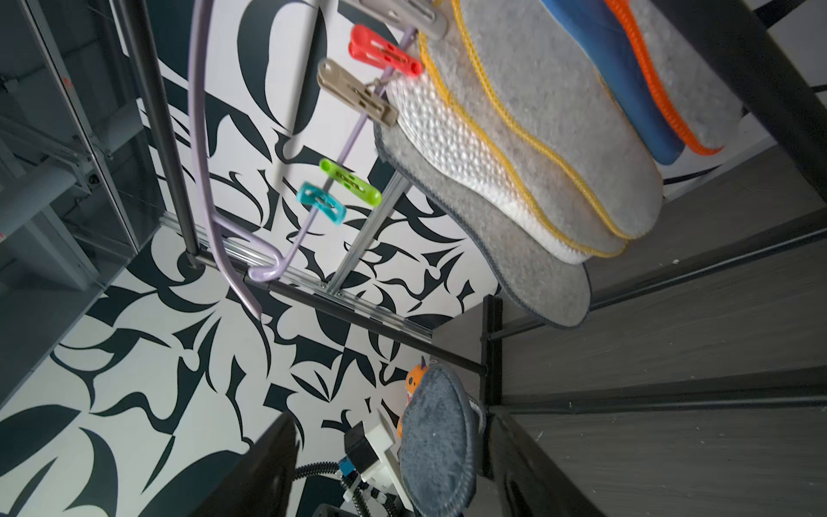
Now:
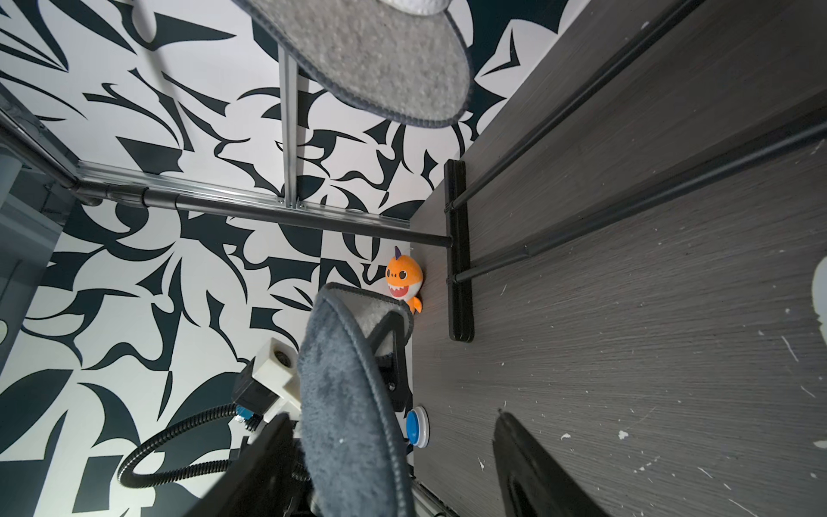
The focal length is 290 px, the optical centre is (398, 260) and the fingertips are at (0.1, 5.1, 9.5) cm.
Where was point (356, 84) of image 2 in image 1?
[527, 298]
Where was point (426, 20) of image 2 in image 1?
[571, 266]
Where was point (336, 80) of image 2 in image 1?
[517, 294]
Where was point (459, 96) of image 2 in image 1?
[582, 312]
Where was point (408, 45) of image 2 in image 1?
[559, 279]
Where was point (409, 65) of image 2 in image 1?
[557, 290]
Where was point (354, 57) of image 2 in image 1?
[529, 282]
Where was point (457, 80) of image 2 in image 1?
[582, 302]
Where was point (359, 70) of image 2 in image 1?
[530, 290]
